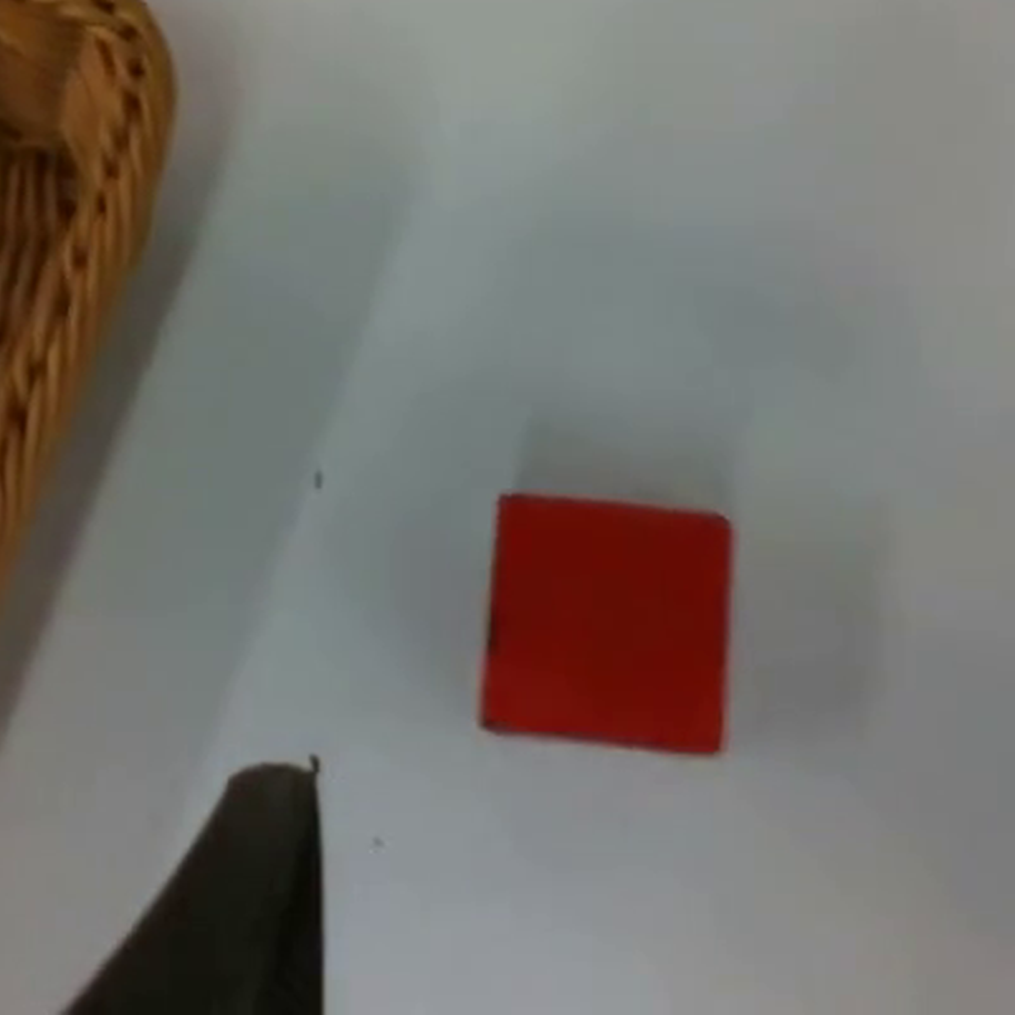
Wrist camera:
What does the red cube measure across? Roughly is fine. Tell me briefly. The red cube: about 48 mm.
